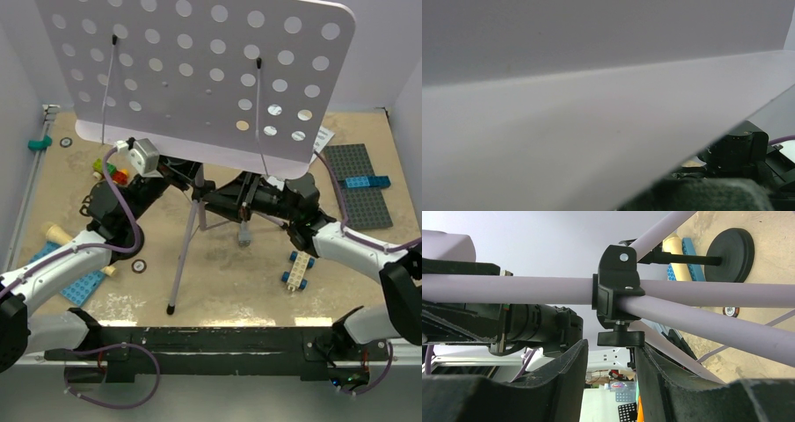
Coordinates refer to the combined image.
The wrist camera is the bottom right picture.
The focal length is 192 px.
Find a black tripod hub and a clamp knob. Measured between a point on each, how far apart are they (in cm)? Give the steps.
Black tripod hub: pixel (618, 285), depth ≈ 11.5 cm
Clamp knob: pixel (621, 339), depth ≈ 12.4 cm
Offset across the image ≈ 3.3 cm
Depth offset = 12.4 - 11.5 = 0.9 cm
Straight-line distance = √(offset across the image² + depth offset²) = √(3.3² + 0.9²) = 3.4 cm
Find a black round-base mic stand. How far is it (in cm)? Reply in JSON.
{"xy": [729, 254], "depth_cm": 32.9}
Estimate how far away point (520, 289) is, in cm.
12.3
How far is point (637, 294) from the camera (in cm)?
11.1
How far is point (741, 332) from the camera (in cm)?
7.8
